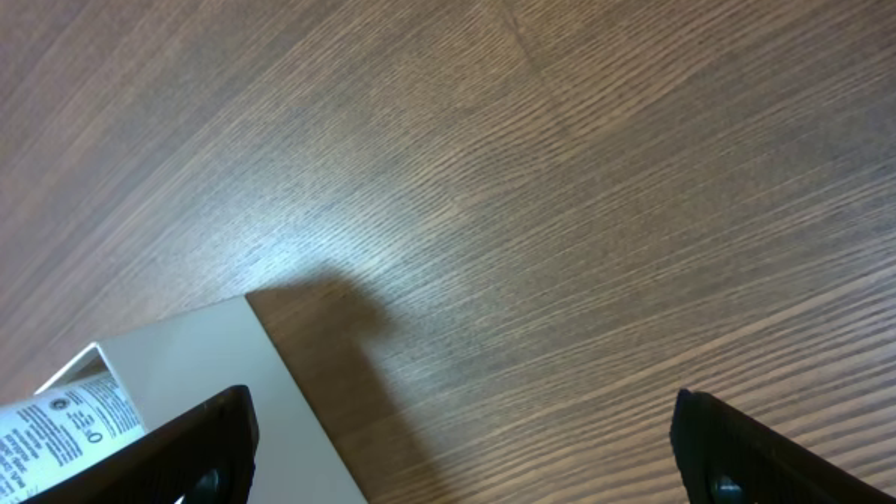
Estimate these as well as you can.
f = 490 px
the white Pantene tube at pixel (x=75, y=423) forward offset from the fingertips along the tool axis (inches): 4.3
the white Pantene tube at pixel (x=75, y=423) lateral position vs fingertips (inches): left: 8.0
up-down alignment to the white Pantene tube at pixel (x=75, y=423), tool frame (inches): down: 4.7
